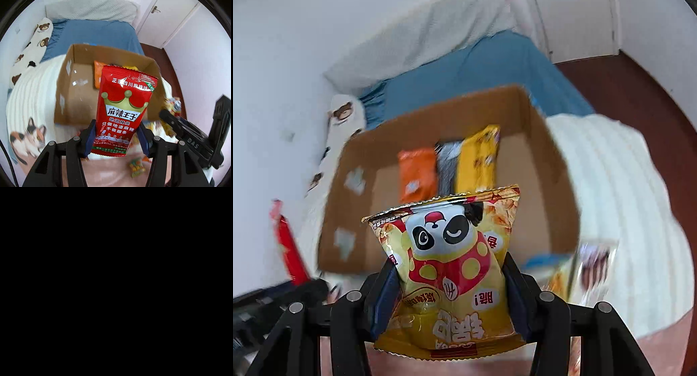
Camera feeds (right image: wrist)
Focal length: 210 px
Input: the depth at the yellow packet @ (478, 159)? Report lengths in centimetres. No need to be exact.
Output: approx. 30 cm
Input: How do the grey packet @ (447, 165) and the yellow panda snack bag @ (451, 266) compare, which is closer to the camera?
Output: the yellow panda snack bag
Input: From the camera, how far is the orange packet @ (416, 174)? Report lengths in centimetres. No need to be exact.
Output: approx. 33 cm
Input: From where this photo was taken, how far away is the spot at (617, 170)? Report lengths in centimetres. No need to be exact.
Output: approx. 26 cm
